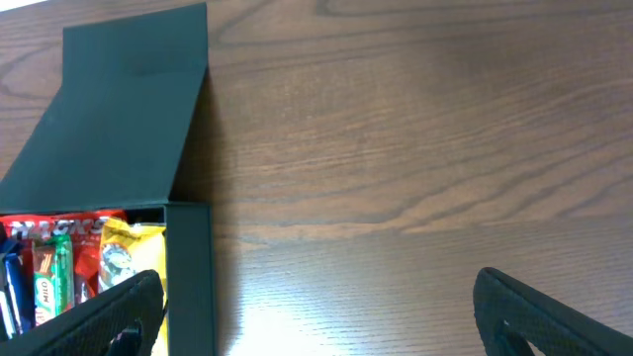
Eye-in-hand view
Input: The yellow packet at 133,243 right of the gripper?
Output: Nope.
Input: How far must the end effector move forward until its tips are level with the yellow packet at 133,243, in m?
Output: I'd say 0.160 m.
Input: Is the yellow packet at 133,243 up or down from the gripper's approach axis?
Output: You'd move down.
